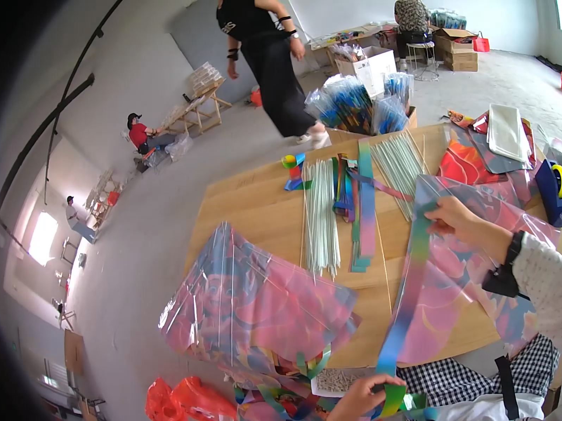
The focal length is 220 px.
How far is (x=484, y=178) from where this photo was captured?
0.452 metres

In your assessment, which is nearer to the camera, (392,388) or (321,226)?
(392,388)

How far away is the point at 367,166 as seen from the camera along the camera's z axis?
0.678 metres

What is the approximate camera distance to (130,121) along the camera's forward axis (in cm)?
206.3

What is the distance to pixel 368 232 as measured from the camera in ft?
1.823

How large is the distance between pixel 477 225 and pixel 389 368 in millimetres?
301

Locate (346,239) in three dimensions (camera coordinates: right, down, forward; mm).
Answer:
(178, 80, 573)

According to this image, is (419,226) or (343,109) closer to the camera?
(419,226)

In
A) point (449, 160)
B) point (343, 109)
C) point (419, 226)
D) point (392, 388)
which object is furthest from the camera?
point (343, 109)

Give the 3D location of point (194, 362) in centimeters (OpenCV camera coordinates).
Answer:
(-61.4, 96.7, 107.3)

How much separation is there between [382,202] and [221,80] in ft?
9.893

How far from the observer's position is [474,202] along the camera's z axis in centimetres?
41.2

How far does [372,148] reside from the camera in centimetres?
71.3

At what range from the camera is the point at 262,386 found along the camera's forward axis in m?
0.574

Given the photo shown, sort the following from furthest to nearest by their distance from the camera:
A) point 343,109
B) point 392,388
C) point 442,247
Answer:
1. point 343,109
2. point 442,247
3. point 392,388

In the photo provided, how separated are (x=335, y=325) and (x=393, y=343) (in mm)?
149

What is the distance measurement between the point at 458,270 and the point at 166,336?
39.75 inches

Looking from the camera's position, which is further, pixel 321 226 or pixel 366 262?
pixel 321 226

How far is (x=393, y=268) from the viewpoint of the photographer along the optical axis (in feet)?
1.544

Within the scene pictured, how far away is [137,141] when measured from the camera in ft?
7.491

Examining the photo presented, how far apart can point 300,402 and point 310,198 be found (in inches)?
28.40

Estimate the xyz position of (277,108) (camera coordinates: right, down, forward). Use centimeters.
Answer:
(-4.4, -66.2, 130.4)

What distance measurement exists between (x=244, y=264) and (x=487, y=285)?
62.9 cm
